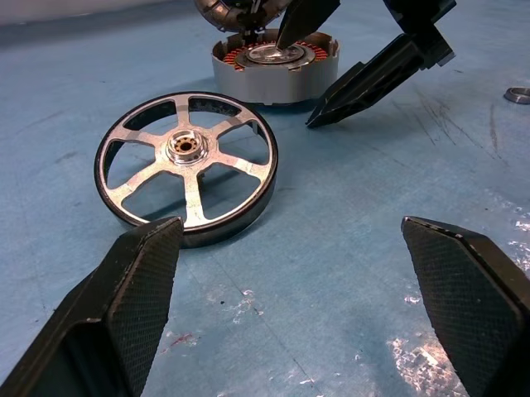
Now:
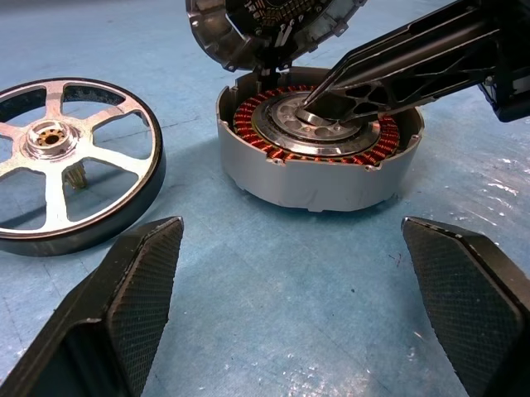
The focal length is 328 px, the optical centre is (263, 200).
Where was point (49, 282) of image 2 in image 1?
[187, 271]
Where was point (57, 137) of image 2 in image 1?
[190, 144]
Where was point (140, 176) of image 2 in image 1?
[262, 180]
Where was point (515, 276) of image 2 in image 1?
on the gripper
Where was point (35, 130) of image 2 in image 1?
[173, 138]
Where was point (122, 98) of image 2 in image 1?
[239, 109]
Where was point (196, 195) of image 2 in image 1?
[304, 198]
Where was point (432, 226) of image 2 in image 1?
on the gripper
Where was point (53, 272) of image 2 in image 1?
[189, 262]
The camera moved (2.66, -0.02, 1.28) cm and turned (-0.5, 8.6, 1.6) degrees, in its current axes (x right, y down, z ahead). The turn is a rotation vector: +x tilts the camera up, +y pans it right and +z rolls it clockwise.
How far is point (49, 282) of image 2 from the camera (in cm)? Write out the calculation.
In image 1: (187, 271)
Lens distortion: small
Corrected for the turn = (187, 271) rotated by (0.5, -8.6, -1.6) degrees = (135, 274)
Disparity in x = 135 - 49 = 86 px
Pixels from centre = 135 - 263 = -128 px
Depth = (focal length · move right - pixels from centre · move ahead) / disparity = (328 · 2.66 - (-128) · 1.28) / 86 = (872.48 - (-163.84)) / 86 = 1036.32 / 86 = 12.1 cm
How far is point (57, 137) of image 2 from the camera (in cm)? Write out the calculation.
In image 1: (190, 144)
Lens distortion: small
Corrected for the turn = (190, 144) rotated by (0.5, -8.6, -1.6) degrees = (134, 141)
Disparity in x = 134 - 57 = 77 px
Pixels from centre = 134 - 263 = -129 px
Depth = (focal length · move right - pixels from centre · move ahead) / disparity = (328 · 2.66 - (-129) · 1.28) / 77 = (872.48 - (-165.12)) / 77 = 1037.6 / 77 = 13.5 cm
